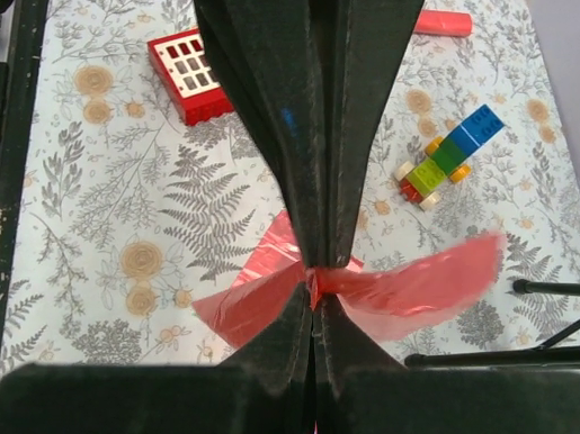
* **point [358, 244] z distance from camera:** 508 millimetres
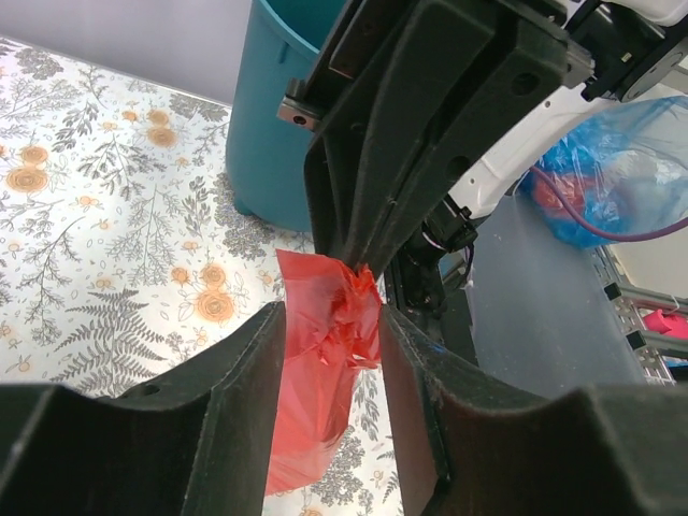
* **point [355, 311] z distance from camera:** 166 millimetres
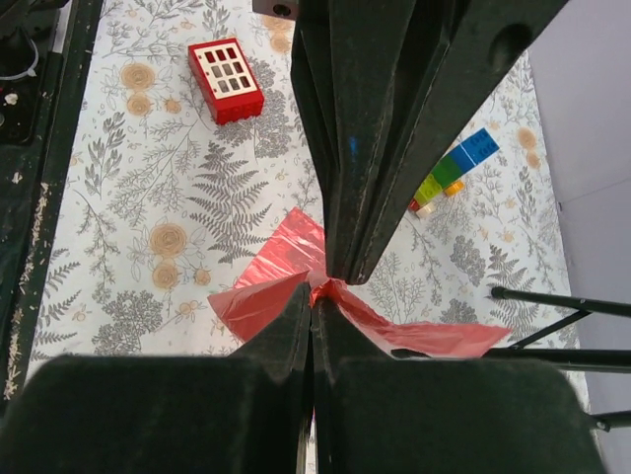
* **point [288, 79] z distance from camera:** 545 millimetres
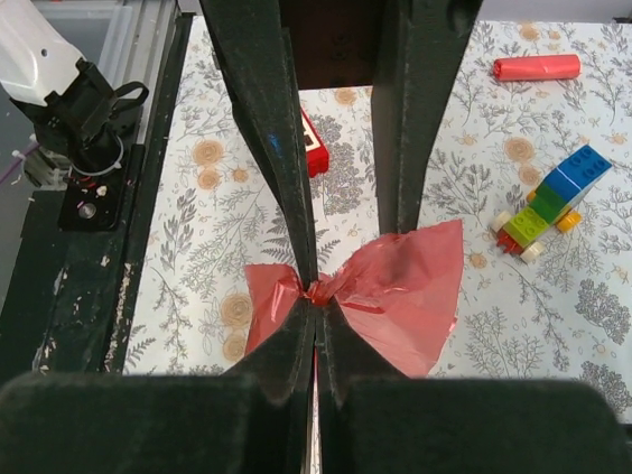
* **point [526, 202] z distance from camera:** 536 millimetres
